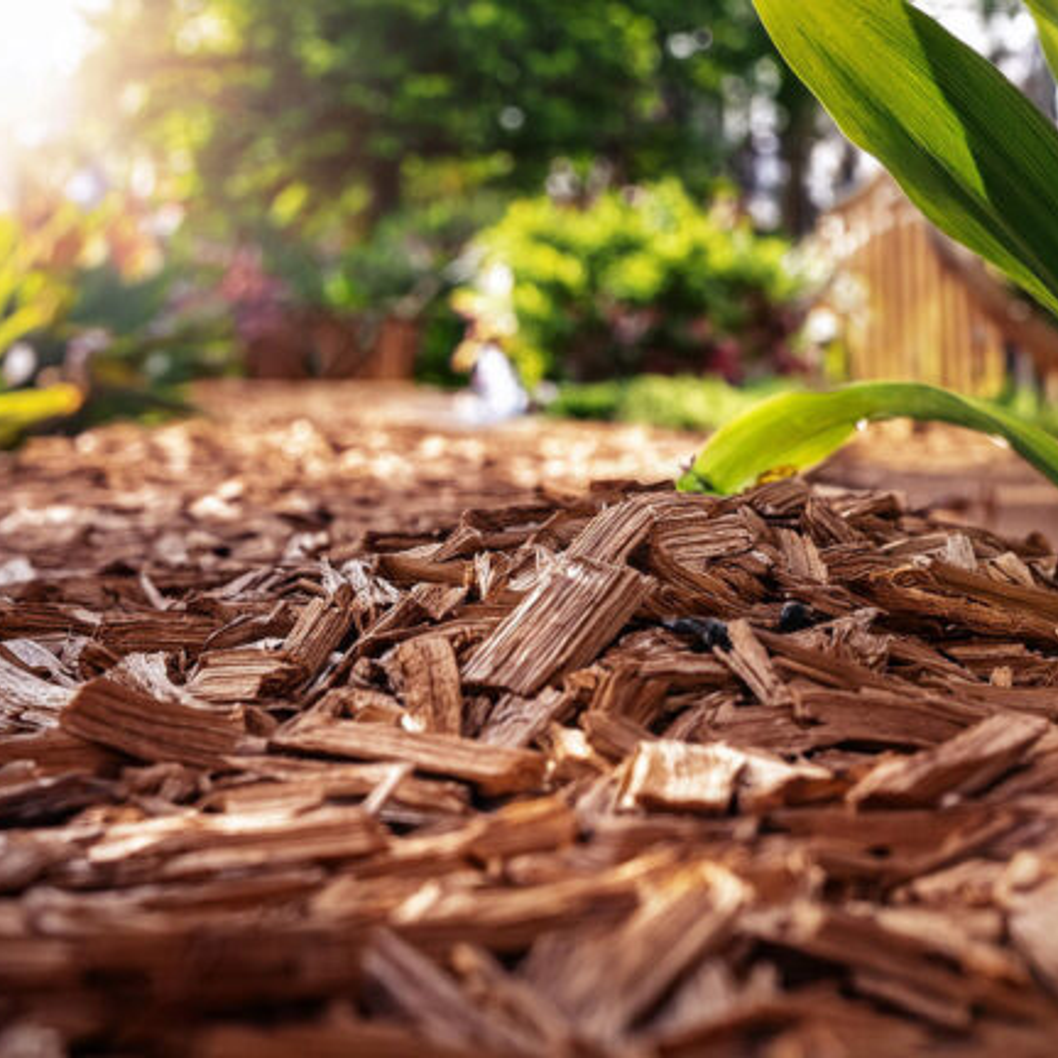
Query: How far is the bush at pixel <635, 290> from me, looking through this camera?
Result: 4.63 m
